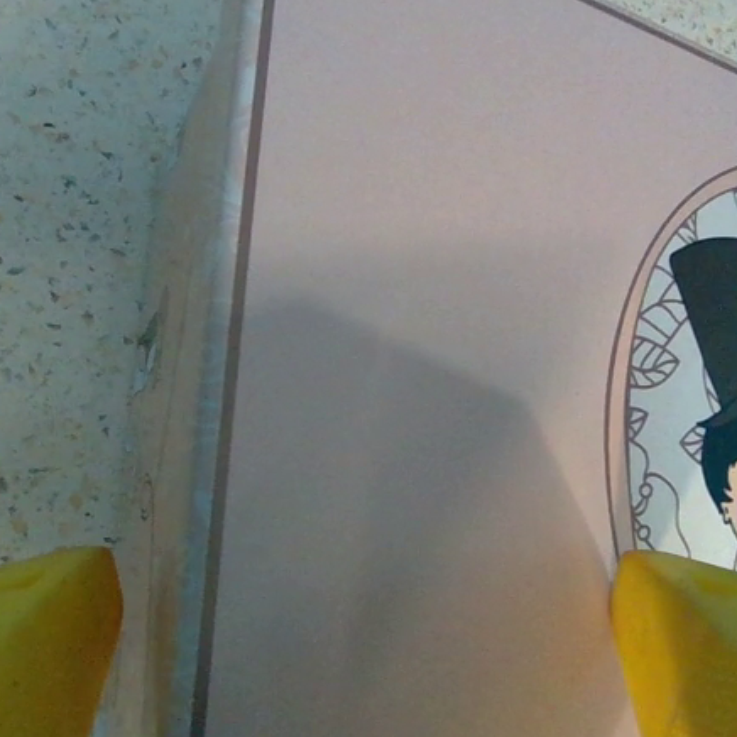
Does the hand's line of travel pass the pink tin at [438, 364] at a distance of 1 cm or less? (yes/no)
no

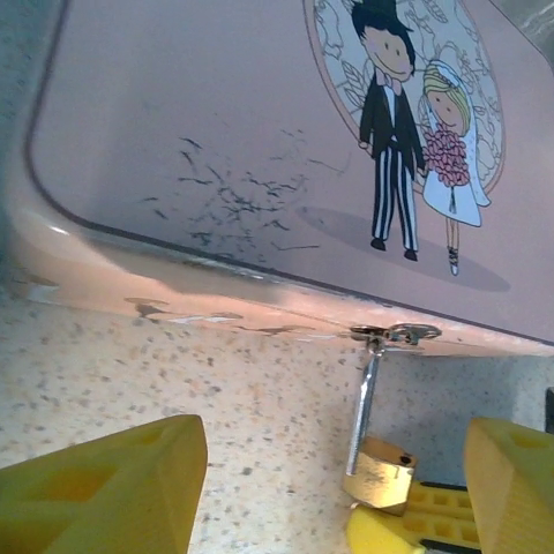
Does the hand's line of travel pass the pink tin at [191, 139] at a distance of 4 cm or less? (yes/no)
no

